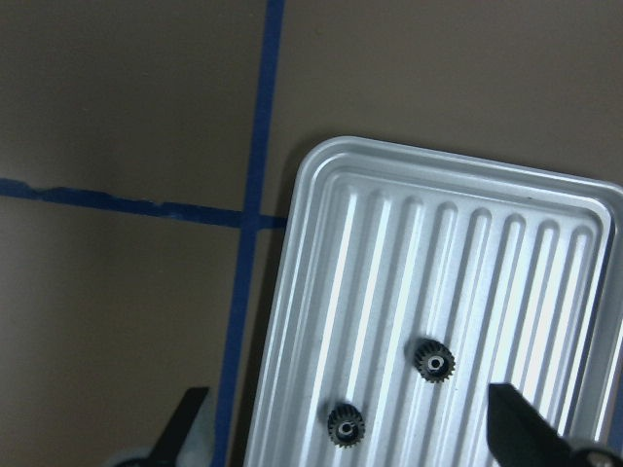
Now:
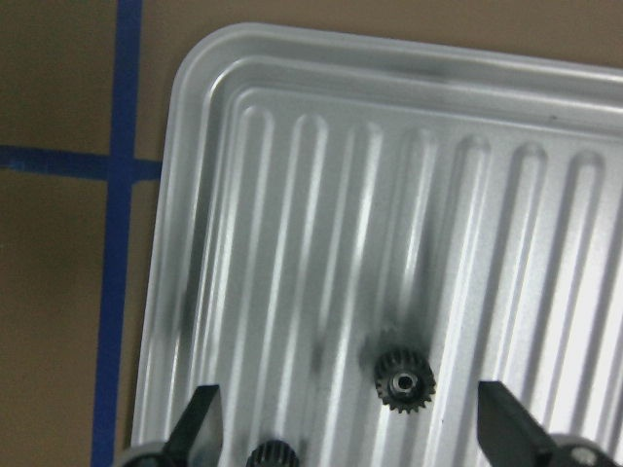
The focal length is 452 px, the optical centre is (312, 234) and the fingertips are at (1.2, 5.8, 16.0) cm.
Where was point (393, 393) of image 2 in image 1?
[428, 370]
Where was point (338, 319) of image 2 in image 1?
[392, 323]
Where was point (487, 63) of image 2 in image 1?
[492, 167]
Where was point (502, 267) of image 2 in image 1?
[496, 290]
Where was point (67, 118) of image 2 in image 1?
[215, 186]
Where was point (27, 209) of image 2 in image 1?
[182, 246]
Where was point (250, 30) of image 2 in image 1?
[350, 140]
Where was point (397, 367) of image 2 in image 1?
[432, 353]
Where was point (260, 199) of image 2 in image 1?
[344, 244]
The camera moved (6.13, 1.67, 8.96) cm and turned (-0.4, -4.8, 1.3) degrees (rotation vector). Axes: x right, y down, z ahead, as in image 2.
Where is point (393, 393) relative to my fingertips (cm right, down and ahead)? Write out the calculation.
Same point in image 1: (428, 370)
Lens distortion: small
Corrected for the turn = (428, 370) rotated by (0.4, 4.8, -1.3) degrees = (472, 367)
Shift in x = 472 - 393 = 79 px
Pixels from centre = 472 - 312 = 160 px
Depth = (focal length * move right - pixels from centre * move ahead) / shift = (452 * 6.13 - 160 * 8.96) / 79 = (2770.76 - 1433.6) / 79 = 1337.16 / 79 = 16.9 cm
Right of the camera = (x - centre x) * depth / focal length = (393 - 312) * 16.9 / 452 = 3.0 cm
Down from the camera = (y - centre y) * depth / focal length = (393 - 234) * 16.9 / 452 = 5.9 cm
From the fingertips = (right, down, depth) - fingertips = (3.0, 5.9, 16.9) - (1.2, 5.8, 16.0) = (1.8, 0.1, 0.9) cm
Between the fingers? maybe
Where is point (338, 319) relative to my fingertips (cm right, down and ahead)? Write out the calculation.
Same point in image 1: (392, 323)
Lens distortion: small
Corrected for the turn = (392, 323) rotated by (0.4, 4.8, -1.3) degrees = (434, 319)
Shift in x = 434 - 338 = 96 px
Pixels from centre = 434 - 312 = 122 px
Depth = (focal length * move right - pixels from centre * move ahead) / shift = (452 * 6.13 - 122 * 8.96) / 96 = (2770.76 - 1093.12) / 96 = 1677.64 / 96 = 17.5 cm
Right of the camera = (x - centre x) * depth / focal length = (338 - 312) * 17.5 / 452 = 1.0 cm
Down from the camera = (y - centre y) * depth / focal length = (319 - 234) * 17.5 / 452 = 3.3 cm
From the fingertips = (right, down, depth) - fingertips = (1.0, 3.3, 17.5) - (1.2, 5.8, 16.0) = (-0.2, -2.5, 1.5) cm
Between the fingers? no
